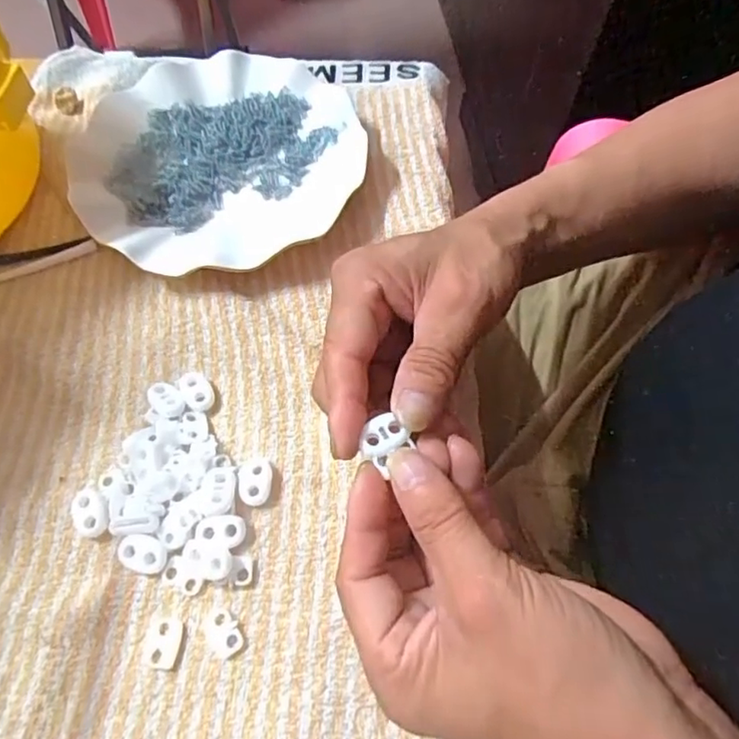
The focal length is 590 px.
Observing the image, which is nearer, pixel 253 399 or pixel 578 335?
pixel 253 399

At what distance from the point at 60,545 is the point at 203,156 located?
0.243m

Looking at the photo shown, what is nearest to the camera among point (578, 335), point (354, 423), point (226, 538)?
point (354, 423)

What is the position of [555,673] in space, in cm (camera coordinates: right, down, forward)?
(5.4, 8.9, 18.6)

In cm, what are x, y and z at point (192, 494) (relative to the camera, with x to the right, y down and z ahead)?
(-8.4, 5.8, 28.0)

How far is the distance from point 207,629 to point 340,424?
108 millimetres

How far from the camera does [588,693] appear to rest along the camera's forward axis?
18.3cm

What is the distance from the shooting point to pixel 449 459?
0.244 metres

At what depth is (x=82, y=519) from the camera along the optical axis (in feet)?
0.892

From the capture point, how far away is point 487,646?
0.637 ft

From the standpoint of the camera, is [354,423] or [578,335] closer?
[354,423]

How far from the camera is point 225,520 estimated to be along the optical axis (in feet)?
0.901

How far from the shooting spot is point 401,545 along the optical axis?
0.836 ft

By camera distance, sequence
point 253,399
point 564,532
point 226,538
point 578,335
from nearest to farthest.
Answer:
point 226,538, point 253,399, point 564,532, point 578,335

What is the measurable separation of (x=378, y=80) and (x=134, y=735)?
0.420m

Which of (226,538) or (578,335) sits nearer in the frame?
(226,538)

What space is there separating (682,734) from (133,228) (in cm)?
33.4

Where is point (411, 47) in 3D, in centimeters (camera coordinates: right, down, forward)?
(12.6, -98.4, 171.9)

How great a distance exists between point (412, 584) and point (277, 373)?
12.5 cm

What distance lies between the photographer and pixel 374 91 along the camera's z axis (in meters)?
0.419

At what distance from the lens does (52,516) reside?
0.278m

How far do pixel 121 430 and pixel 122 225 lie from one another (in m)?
0.126

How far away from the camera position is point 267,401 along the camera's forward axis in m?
0.308
